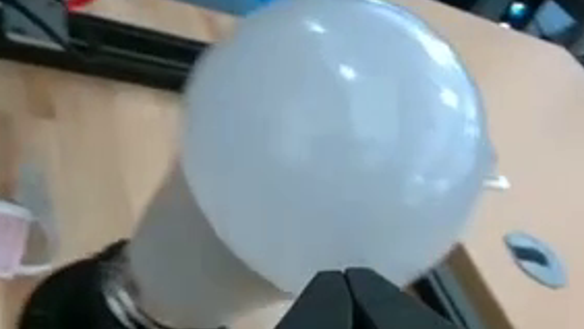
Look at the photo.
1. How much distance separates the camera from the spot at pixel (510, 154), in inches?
Maybe 35.1in.
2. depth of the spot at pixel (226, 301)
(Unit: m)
0.126m.
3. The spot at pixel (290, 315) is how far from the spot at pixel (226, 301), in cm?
Just about 4.4cm.
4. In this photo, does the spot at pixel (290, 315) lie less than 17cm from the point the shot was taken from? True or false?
True.
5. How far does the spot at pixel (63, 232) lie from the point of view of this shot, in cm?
Close to 45.5cm.
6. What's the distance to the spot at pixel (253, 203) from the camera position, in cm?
Somewhere near 10.5cm.
